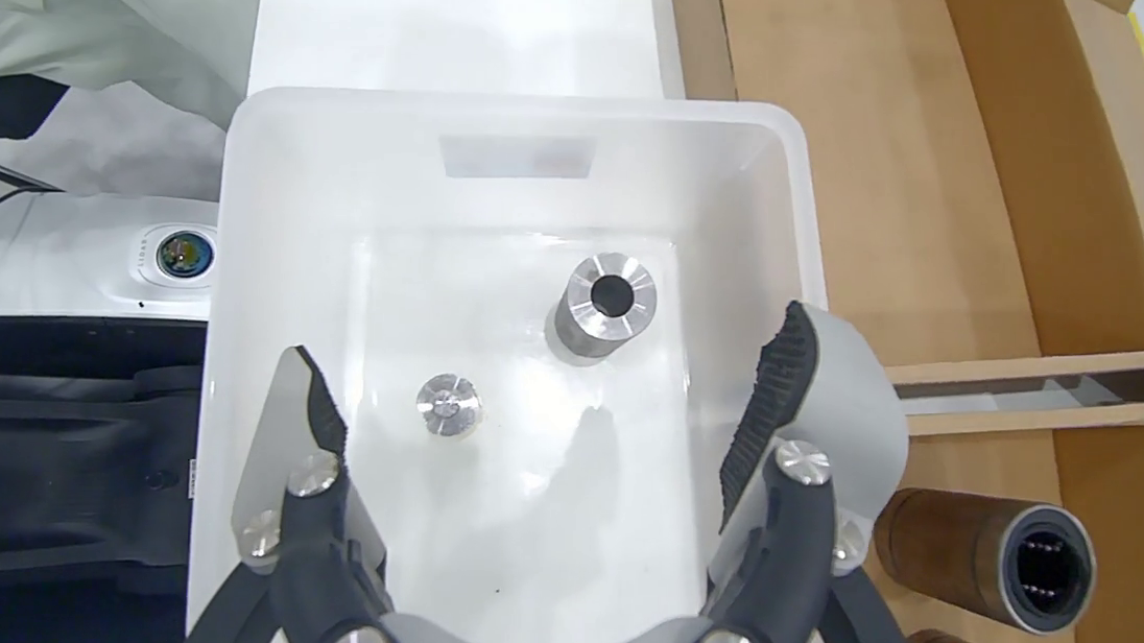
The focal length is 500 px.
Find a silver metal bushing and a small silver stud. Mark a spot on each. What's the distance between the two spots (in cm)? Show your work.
Silver metal bushing: at (603, 305), depth: about 21.1 cm
Small silver stud: at (449, 404), depth: about 19.0 cm
Offset across the image: about 7.1 cm
Depth offset = 21.1 - 19.0 = 2.1 cm
Straight-line distance = sqrt(offset across the image^2 + depth offset^2) = sqrt(7.1^2 + 2.1^2) = 7.4 cm
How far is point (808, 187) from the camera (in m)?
0.174
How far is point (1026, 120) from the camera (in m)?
0.280
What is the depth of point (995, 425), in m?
0.199
